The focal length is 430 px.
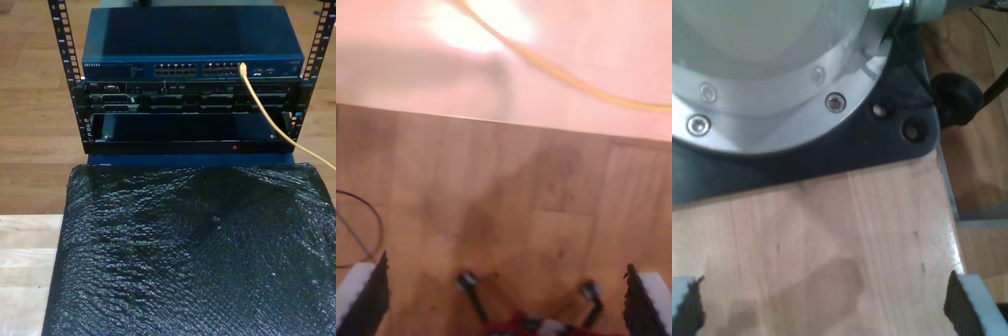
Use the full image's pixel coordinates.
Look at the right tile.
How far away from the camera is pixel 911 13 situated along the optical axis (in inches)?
5.67

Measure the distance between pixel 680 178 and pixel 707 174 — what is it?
0.059ft

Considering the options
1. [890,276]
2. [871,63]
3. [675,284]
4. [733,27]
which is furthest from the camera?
[890,276]

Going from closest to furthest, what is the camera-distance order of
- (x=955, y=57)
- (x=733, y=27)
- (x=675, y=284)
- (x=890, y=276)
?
(x=733, y=27), (x=675, y=284), (x=890, y=276), (x=955, y=57)

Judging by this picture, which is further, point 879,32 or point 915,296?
point 915,296

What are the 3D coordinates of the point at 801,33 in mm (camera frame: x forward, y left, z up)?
(87, 8, 27)

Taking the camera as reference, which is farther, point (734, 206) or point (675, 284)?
point (734, 206)

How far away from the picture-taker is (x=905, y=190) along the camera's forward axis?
19.1 centimetres

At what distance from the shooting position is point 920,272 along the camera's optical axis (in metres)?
0.187

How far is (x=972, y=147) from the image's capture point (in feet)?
3.469

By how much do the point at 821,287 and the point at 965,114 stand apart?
100mm

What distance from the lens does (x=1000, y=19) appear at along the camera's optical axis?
1124 mm

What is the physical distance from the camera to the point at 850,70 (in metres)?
0.131

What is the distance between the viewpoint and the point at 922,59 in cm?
19.4

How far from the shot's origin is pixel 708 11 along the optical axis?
0.073 meters

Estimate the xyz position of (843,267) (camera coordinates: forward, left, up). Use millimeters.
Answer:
(182, -1, -43)

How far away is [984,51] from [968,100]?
3.295ft

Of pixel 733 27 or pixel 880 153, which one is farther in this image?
pixel 880 153

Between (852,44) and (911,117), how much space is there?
0.277 feet

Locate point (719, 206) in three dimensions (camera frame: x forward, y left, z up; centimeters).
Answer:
(17.8, 5.0, -1.6)

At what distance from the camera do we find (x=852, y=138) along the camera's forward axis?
0.565 ft

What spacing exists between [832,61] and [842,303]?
4.33 inches

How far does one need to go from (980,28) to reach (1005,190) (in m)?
0.416
